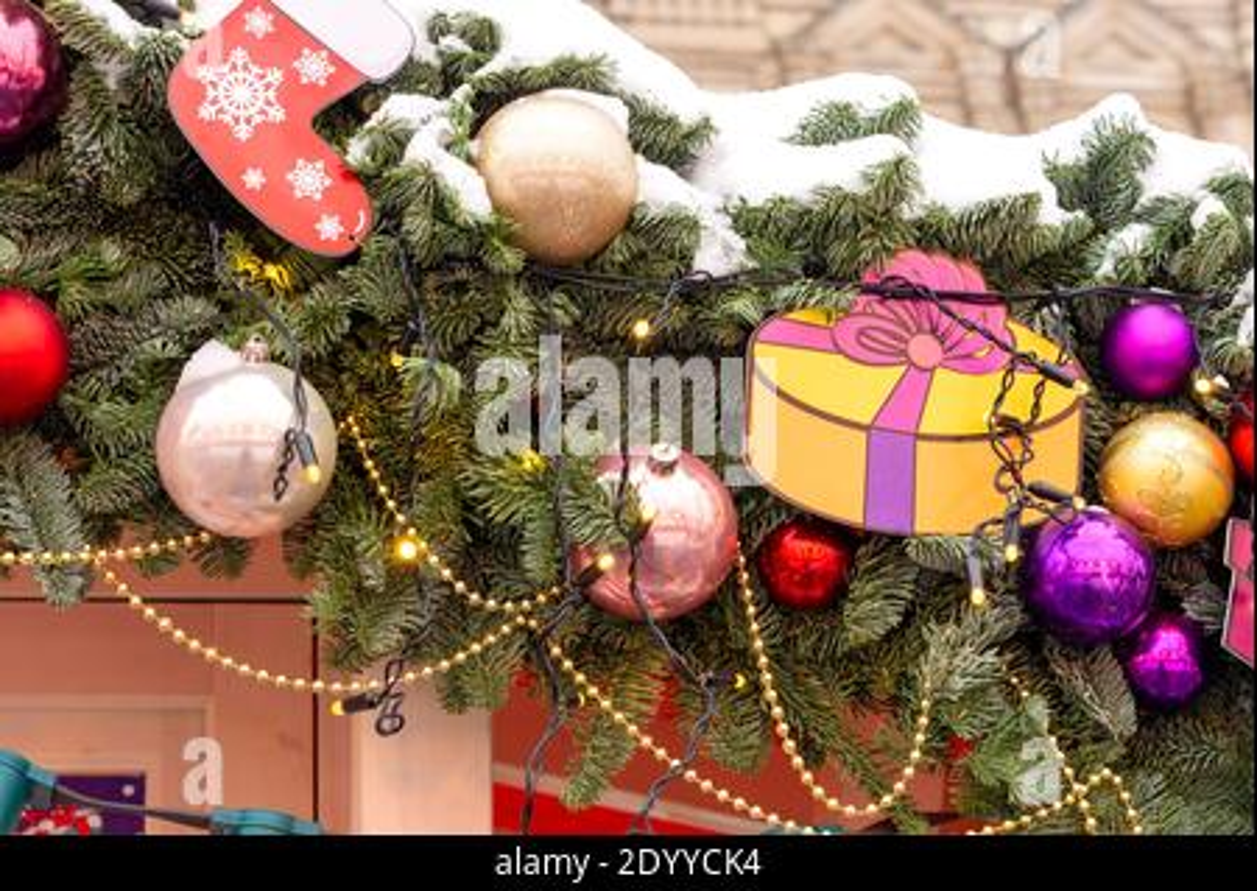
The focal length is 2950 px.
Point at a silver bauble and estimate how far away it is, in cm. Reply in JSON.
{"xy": [241, 445], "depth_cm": 160.0}
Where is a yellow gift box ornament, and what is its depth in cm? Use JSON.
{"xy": [906, 406], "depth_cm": 171.8}
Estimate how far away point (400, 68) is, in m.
1.686
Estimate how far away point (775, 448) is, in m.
1.703
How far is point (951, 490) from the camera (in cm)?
171.5
